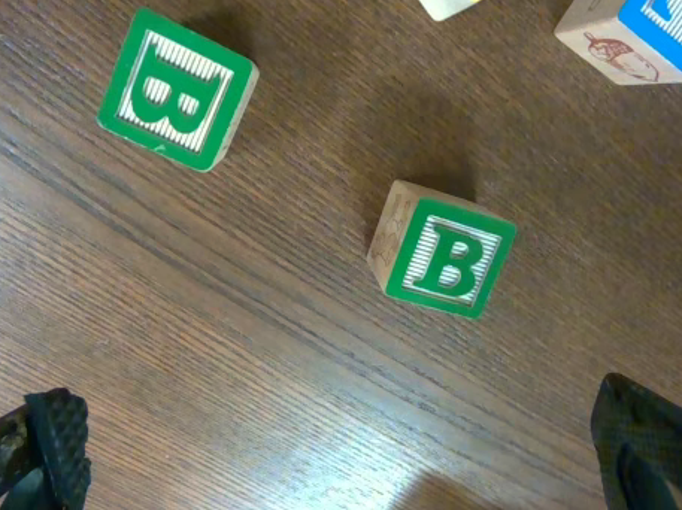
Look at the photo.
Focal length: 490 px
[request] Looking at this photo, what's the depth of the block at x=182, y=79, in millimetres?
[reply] 117 millimetres
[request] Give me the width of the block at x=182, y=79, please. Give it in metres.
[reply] 0.031 metres
